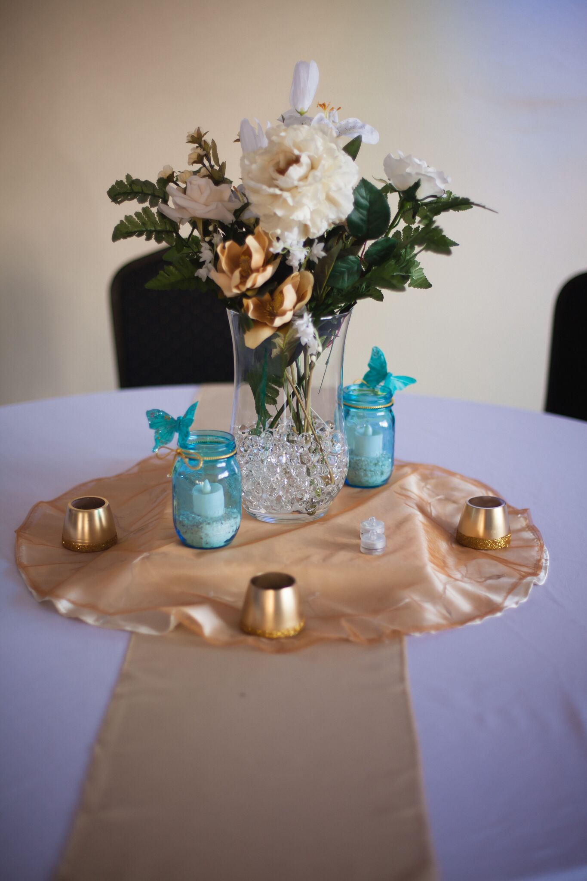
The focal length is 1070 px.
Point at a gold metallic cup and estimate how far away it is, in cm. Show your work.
Pixel: (272, 606)
Edge pixels: (270, 639), (274, 572)
Apparent span = √((274 − 270)² + (639 − 572)²) = 67 px
Real span ≈ 7.2 cm
Distance from the camera = focal length × real span / apparent span = 1070 × 7.2 / 67 = 115.0 cm
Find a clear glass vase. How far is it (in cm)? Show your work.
Pixel: (290, 421)
Edge pixels: (289, 522), (290, 333)
Apparent span = √((290 − 289)² + (522 − 333)²) = 189 px
Real span ≈ 23.9 cm
Distance from the camera = focal length × real span / apparent span = 1070 × 23.9 / 189 = 135.3 cm
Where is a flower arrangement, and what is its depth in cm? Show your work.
Pixel: (291, 237)
Edge pixels: (150, 286), (436, 170)
Apparent span = √((436 − 150)² + (286 − 170)²) = 309 px
Real span ≈ 36.2 cm
Distance from the camera = focal length × real span / apparent span = 1070 × 36.2 / 309 = 125.4 cm
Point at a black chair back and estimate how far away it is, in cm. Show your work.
Pixel: (166, 331)
Edge pixels: (112, 281), (230, 381)
Apparent span = √((230 − 112)² + (381 − 281)²) = 155 px
Real span ≈ 36.1 cm
Distance from the camera = focal length × real span / apparent span = 1070 × 36.1 / 155 = 249.2 cm
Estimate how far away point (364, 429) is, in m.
1.474
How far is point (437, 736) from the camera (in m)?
1.015
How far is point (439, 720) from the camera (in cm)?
103.4
